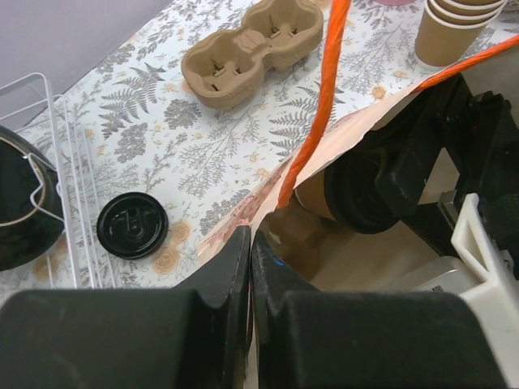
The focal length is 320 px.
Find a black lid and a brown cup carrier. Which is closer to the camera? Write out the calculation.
Black lid: at (132, 222), depth ≈ 43.3 cm
Brown cup carrier: at (224, 68), depth ≈ 48.8 cm
Comparison: 43.3 < 48.8
Closer: black lid
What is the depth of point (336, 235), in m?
0.379
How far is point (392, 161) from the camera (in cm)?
15.6
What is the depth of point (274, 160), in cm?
45.6
